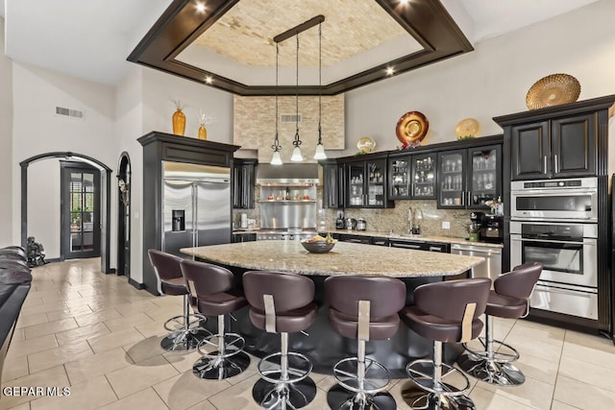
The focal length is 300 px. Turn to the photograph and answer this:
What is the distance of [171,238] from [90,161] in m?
2.94

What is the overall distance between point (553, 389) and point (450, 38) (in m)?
4.13

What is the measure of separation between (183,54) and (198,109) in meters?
0.97

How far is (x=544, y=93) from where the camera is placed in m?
3.86

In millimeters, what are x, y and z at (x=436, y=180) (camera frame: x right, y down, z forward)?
(2089, -388, 4859)

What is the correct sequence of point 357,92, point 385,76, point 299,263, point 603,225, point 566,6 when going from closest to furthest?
point 299,263 → point 603,225 → point 566,6 → point 385,76 → point 357,92

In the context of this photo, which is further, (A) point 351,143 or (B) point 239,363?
(A) point 351,143

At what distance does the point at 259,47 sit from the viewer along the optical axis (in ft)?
17.8

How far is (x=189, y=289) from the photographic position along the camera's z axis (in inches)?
97.1

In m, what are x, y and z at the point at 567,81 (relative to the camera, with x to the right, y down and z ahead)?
(3.19, -1.52, 3.69)

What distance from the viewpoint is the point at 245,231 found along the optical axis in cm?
594

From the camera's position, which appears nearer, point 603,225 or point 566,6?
point 603,225

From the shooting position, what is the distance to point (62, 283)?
5.53 metres

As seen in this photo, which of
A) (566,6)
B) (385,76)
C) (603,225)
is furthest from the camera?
(385,76)

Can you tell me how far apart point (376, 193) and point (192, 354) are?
4.07m

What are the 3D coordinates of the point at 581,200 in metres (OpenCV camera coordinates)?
(3.07, -0.05, 3.37)

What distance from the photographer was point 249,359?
9.11 ft

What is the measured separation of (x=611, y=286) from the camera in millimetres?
3211

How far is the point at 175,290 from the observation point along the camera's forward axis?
299 cm

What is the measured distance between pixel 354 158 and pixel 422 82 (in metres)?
1.81

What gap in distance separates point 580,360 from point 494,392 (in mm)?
1204

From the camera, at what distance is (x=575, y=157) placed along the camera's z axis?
3.41 metres

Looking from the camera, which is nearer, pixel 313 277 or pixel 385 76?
pixel 313 277
